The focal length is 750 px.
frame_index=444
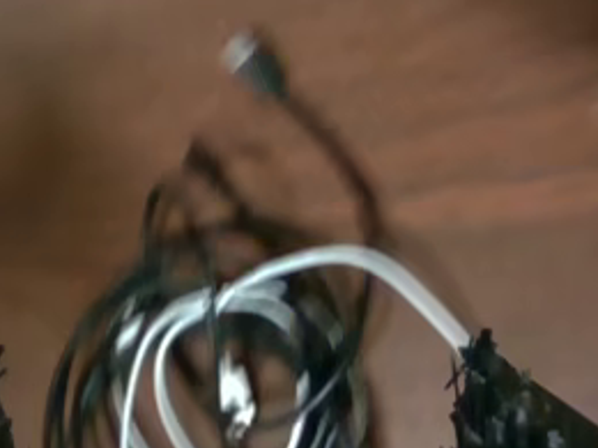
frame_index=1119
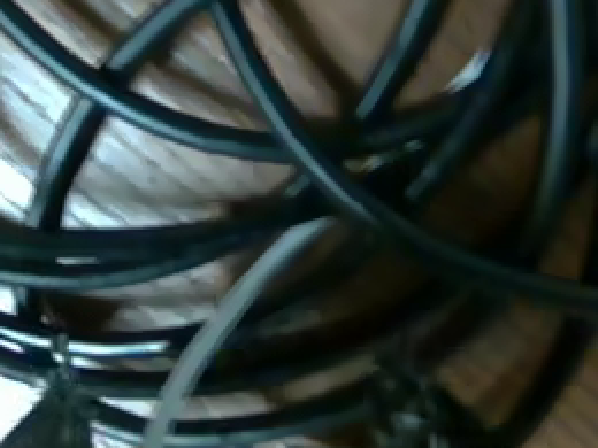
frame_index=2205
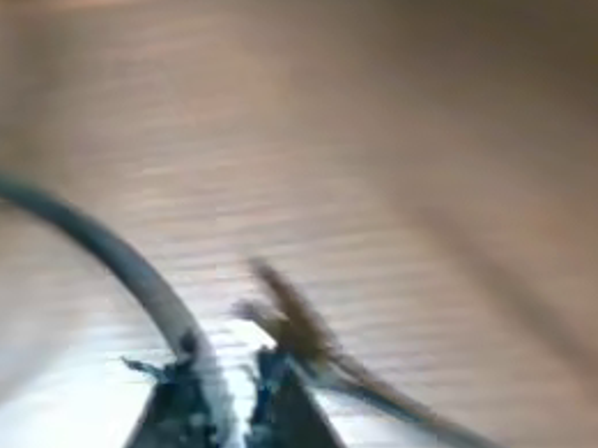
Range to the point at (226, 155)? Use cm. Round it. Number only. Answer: 25
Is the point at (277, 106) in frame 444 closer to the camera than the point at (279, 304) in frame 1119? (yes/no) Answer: no
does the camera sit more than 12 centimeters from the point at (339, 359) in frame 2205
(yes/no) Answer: yes
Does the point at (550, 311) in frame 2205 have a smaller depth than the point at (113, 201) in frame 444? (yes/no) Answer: yes
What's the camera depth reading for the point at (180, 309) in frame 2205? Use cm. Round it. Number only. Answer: 25
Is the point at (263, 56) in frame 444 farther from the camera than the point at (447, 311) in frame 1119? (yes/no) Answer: yes
